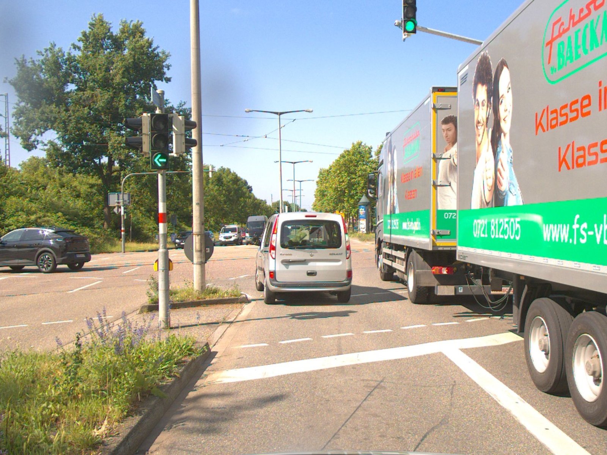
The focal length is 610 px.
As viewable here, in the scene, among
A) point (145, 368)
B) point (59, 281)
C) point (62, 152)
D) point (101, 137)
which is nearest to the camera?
point (145, 368)

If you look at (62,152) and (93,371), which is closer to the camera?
(93,371)

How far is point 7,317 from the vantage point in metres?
11.9

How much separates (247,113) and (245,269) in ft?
89.9

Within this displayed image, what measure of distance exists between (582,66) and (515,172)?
63.7 inches

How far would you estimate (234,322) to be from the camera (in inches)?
396

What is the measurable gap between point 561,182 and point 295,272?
274 inches

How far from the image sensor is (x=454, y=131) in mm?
9968

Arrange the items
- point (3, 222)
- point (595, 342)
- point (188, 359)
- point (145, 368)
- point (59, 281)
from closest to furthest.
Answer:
point (595, 342) < point (145, 368) < point (188, 359) < point (59, 281) < point (3, 222)

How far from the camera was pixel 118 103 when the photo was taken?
57.9 m

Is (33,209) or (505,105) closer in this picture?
(505,105)

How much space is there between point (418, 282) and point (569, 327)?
687cm

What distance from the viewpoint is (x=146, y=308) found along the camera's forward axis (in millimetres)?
11554

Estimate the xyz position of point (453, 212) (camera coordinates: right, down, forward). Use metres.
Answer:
(2.48, -0.23, 10.03)

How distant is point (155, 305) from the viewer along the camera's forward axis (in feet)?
38.1

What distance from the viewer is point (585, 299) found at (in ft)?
19.5

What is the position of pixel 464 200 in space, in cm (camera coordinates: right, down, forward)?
(218, -35, 818)

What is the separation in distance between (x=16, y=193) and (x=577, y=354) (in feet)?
153

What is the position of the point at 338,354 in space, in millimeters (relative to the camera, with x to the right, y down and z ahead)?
(428, 1477, 7473)

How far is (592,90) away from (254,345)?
16.5ft

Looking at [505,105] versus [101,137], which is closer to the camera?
[505,105]

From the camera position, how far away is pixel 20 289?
17.3 metres

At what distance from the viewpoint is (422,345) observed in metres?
7.89
